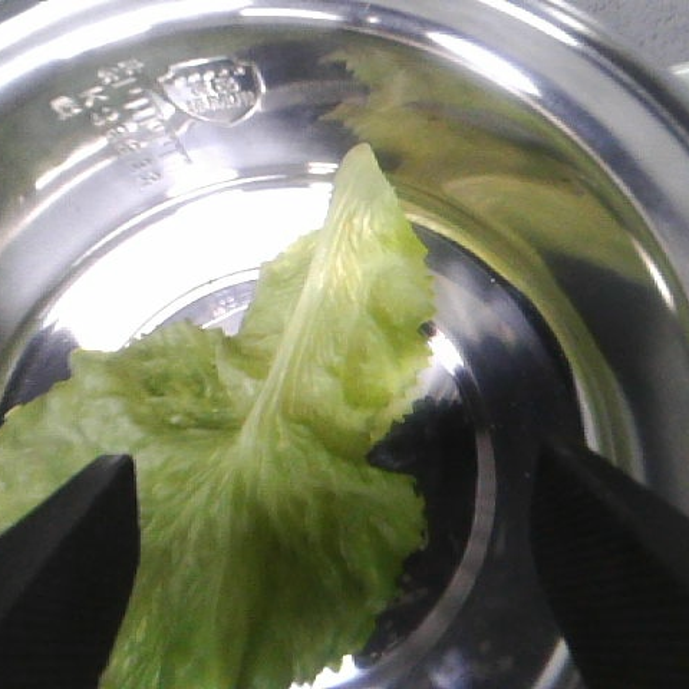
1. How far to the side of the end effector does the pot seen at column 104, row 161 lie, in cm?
6.7 centimeters to the left.
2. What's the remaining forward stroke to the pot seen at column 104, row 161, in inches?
~4.8 inches.
